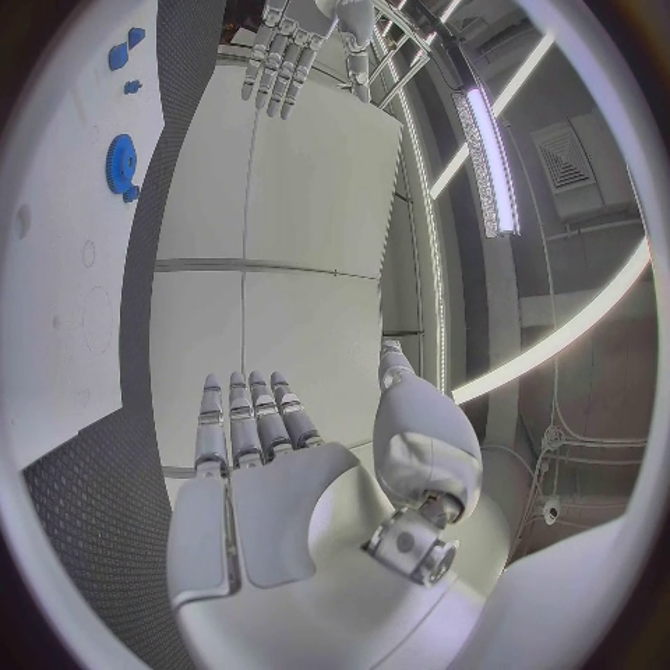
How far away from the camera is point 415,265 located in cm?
214.5

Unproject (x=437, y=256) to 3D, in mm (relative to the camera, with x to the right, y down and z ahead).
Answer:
(1251, -723, 1888)

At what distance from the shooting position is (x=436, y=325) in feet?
6.38

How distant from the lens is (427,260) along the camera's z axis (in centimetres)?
202.8

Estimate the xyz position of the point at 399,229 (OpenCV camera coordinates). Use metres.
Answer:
(0.919, -1.087, 2.194)

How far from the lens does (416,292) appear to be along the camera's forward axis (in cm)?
211.8

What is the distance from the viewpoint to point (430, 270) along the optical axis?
200.4 centimetres

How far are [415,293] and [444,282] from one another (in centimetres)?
37.8

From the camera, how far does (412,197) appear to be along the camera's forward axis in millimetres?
2117

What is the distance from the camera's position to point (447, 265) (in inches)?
74.31

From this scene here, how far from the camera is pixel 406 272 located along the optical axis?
7.206 ft

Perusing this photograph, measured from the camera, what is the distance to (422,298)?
213.5 centimetres

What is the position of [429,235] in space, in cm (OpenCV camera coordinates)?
(120.8, -95.8, 196.1)
